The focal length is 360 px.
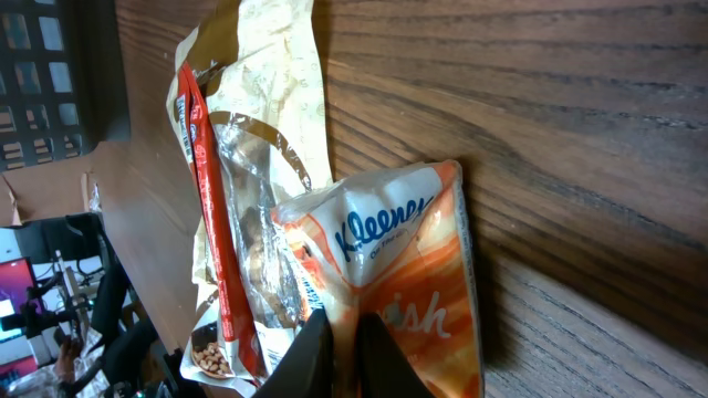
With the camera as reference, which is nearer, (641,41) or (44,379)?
(641,41)

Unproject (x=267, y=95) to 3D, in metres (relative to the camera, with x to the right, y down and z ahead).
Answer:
(-0.033, -0.041, 0.143)

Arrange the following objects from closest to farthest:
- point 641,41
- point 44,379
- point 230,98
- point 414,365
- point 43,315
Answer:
point 641,41 < point 414,365 < point 230,98 < point 44,379 < point 43,315

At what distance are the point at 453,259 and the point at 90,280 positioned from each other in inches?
112.85

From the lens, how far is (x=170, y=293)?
0.410m

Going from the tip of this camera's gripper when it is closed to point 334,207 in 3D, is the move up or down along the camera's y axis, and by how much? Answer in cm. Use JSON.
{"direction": "up", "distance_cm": 3.3}

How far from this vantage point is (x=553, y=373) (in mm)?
99

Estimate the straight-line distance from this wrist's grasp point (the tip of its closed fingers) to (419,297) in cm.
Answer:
2.0

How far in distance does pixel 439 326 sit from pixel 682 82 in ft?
0.250

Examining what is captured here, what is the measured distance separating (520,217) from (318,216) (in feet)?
0.183

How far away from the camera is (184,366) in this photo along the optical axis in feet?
0.756

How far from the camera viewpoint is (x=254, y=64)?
140 millimetres

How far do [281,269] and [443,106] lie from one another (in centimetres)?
9.5

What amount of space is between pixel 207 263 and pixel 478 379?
185mm

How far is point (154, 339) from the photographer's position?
170.7cm

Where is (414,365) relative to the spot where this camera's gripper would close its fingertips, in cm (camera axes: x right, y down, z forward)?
(1.8, 1.1, 0.3)

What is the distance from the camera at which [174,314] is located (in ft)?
1.383

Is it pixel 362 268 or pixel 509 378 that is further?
pixel 509 378

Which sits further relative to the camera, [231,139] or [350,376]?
[231,139]

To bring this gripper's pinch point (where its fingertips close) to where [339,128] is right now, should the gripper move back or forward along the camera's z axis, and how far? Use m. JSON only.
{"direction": "forward", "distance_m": 0.049}

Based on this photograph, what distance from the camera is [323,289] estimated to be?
8.2 centimetres

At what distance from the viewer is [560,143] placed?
3.41 inches

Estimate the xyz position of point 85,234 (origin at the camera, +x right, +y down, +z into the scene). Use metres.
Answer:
(-2.360, 0.335, 3.165)

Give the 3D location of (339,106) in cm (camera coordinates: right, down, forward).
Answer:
(-0.5, -3.6, 14.1)

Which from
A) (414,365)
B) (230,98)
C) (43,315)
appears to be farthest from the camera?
(43,315)

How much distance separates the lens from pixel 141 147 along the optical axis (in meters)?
0.374

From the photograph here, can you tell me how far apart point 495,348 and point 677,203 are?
6.4cm
